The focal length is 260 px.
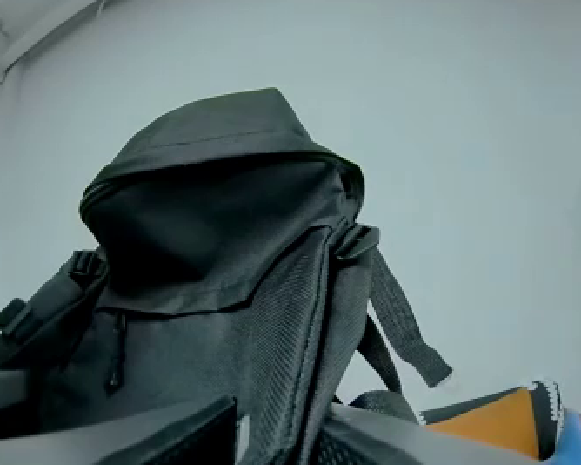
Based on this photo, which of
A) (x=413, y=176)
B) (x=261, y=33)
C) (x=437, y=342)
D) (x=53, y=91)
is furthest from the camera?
(x=53, y=91)

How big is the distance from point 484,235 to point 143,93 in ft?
4.263

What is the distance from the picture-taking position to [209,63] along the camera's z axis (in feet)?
2.987

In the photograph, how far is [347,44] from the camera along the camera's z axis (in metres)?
0.864

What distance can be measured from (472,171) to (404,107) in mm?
288

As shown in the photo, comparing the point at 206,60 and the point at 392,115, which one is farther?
the point at 206,60

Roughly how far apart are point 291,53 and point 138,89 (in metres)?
0.617

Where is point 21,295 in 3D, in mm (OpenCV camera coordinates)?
(-1235, 241, 839)

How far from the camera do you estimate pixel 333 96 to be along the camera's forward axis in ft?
2.713

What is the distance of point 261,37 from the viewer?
908 millimetres

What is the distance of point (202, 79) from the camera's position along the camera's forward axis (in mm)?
899

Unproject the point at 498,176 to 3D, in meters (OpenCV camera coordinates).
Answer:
(0.651, -0.193, 0.729)

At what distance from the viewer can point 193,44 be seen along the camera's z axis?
943 millimetres

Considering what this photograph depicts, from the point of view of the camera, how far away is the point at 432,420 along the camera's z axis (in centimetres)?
56.4

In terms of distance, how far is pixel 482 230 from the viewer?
0.704m

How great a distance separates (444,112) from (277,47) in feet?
2.006

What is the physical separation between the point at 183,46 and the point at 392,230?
107.3 cm

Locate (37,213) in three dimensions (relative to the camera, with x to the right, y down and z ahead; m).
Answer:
(-1.132, -0.132, 0.899)

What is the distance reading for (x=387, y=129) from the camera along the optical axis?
2.586ft

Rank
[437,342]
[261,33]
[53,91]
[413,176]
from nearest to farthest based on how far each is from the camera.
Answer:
[437,342], [413,176], [261,33], [53,91]

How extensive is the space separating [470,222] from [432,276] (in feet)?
0.669

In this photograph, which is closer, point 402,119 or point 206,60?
point 402,119
